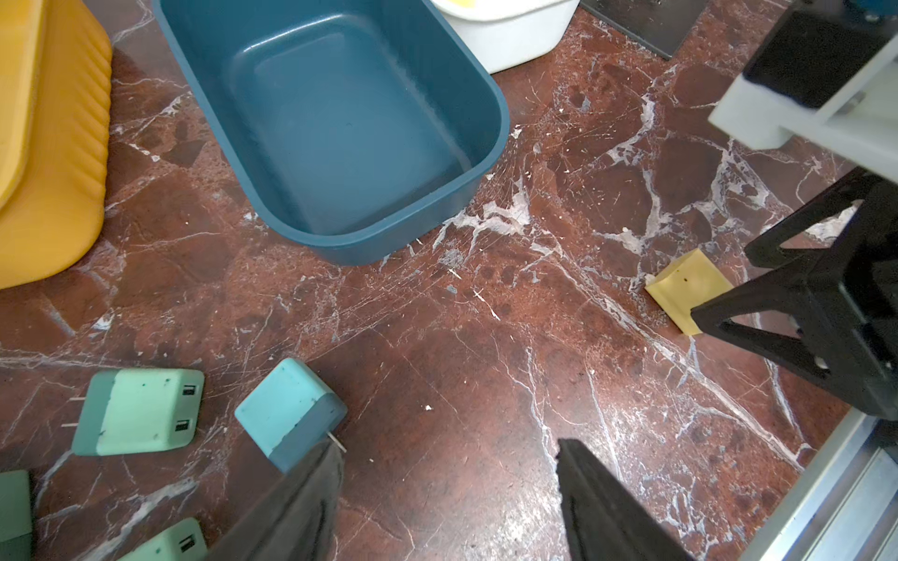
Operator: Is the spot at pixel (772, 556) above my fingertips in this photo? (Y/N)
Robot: N.
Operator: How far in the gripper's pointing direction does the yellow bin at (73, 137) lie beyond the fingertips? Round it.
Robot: That'd be 0.16 m.
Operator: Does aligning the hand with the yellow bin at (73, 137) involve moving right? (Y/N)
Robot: N
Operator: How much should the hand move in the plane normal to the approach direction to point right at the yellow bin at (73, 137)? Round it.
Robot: You'd move 0.24 m left and 0.07 m up.
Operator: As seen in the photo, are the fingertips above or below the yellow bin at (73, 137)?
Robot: The fingertips appear below the yellow bin at (73, 137) in the photo.
